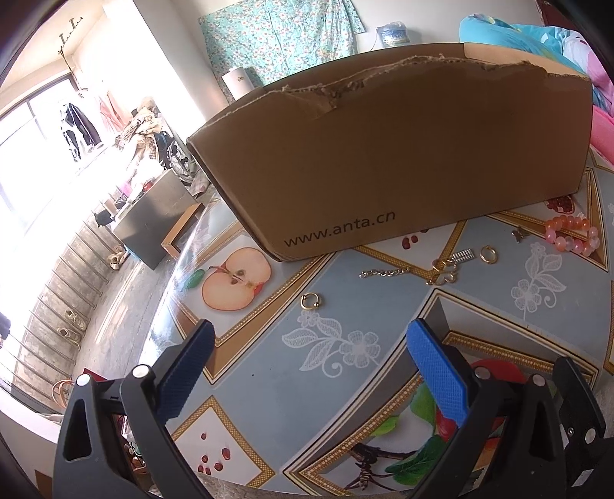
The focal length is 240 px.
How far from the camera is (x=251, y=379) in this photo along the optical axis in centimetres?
13.0

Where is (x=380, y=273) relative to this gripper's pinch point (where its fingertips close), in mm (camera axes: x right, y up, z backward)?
(46, 26, -14)

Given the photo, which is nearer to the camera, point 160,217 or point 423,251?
point 423,251

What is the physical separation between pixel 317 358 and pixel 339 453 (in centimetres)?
5.6

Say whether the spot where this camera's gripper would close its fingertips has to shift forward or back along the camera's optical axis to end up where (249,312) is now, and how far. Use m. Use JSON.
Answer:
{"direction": "forward", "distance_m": 0.034}

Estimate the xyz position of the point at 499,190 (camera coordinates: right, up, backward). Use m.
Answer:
(0.130, 0.046, -0.116)

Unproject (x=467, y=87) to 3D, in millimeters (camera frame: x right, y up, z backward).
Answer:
(78, 83, -72)

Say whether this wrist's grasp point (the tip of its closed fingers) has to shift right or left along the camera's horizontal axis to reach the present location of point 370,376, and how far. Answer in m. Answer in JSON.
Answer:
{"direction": "right", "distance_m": 0.032}

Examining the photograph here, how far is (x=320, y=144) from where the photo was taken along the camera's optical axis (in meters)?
0.107

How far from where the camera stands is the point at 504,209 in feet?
0.419

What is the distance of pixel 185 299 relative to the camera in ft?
0.655

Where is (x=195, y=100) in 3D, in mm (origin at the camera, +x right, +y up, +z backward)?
(-895, 1262, -1420)

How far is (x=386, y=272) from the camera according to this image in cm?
14.2

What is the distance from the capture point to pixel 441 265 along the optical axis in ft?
0.426

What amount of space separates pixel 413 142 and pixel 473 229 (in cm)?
7.9

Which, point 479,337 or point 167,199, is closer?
point 479,337

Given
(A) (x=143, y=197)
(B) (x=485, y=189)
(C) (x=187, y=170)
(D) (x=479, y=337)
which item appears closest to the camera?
(D) (x=479, y=337)

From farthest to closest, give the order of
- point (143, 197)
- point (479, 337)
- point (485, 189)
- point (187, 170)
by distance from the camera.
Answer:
point (187, 170)
point (143, 197)
point (485, 189)
point (479, 337)

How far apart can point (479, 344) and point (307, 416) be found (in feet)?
0.319

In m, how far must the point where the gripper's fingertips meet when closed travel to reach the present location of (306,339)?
0.015

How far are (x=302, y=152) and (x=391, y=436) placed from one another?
0.480ft

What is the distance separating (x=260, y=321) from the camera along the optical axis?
0.157 metres

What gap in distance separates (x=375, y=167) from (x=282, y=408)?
14.1cm

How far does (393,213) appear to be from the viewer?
0.461 feet

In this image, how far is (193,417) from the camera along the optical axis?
121 millimetres

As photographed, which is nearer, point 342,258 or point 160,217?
point 342,258

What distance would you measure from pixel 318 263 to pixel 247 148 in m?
0.094
